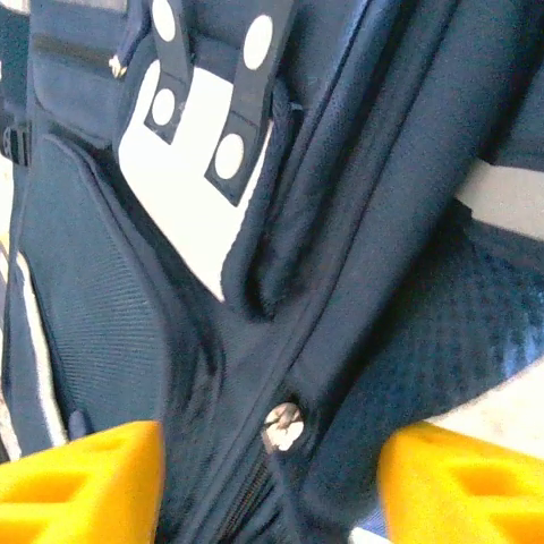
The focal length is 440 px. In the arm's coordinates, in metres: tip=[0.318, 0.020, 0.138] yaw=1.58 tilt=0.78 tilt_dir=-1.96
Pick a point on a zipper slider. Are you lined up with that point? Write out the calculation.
Zipper slider: at (283, 426)
Spot straight below the gripper: (305, 418)
Offset right in the image ≈ -0.005 m
Offset up in the image ≈ -0.004 m
Image right, in the arm's axes = (cos(yaw), sin(yaw)) = (cos(1.58), sin(1.58)) = (-0.009, 1.000)
Image up, in the arm's axes = (-sin(yaw), cos(yaw)) = (-1.000, -0.009)
Move = offset right × image right + offset up × image up = -0.005 × (-0.009, 1.000) + (-0.004) × (-1.000, -0.009) = (0.004, -0.005) m
Goal = tip + move = (0.318, 0.020) + (0.004, -0.005) = (0.322, 0.015) m
Distance to move = √(0.004² + (-0.005)²) = 0.006 m
Lined up (within 0.02 m)? 0.006 < 0.02, so yes
